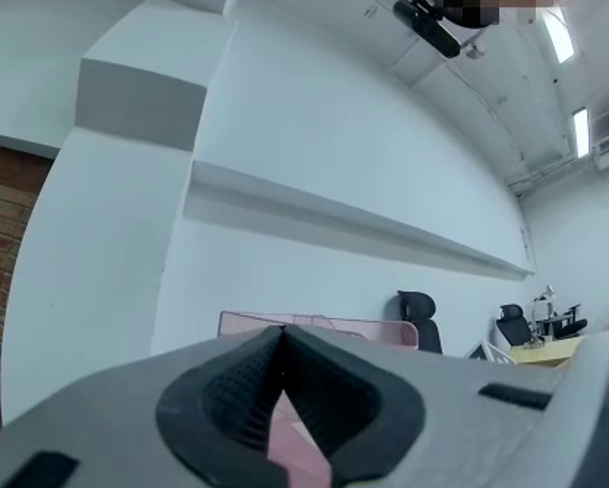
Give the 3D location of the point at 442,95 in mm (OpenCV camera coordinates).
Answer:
(1556, -1541, 1911)

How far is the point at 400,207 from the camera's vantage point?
1.138 metres

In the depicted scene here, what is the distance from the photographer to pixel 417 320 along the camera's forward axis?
113.5 centimetres

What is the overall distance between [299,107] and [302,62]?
0.446 metres

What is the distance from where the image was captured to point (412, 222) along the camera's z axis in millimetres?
1161

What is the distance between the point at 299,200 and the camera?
89.2 centimetres

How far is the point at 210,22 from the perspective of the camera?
0.559 metres

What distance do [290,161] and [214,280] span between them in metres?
0.532

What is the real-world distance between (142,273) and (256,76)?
38.22 inches

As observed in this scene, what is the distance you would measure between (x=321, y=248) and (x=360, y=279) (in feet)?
0.868

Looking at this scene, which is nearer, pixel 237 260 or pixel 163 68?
pixel 163 68

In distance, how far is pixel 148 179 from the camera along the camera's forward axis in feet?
1.687

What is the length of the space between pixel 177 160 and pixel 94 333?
0.528 meters

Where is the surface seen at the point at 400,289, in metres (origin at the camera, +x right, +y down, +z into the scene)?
(0.543, 0.263, 1.226)

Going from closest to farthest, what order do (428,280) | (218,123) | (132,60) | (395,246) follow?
(132,60), (218,123), (395,246), (428,280)

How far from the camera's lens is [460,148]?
209.5 cm

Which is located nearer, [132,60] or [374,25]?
[132,60]

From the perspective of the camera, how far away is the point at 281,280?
34.07 inches

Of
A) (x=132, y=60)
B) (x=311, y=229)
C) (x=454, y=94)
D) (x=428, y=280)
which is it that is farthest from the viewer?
(x=454, y=94)

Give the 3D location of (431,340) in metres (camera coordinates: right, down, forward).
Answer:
(0.747, 0.577, 1.201)

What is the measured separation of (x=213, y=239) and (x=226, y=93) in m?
0.607

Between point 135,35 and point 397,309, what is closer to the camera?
point 135,35

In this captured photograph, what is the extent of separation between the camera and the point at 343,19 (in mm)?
1272
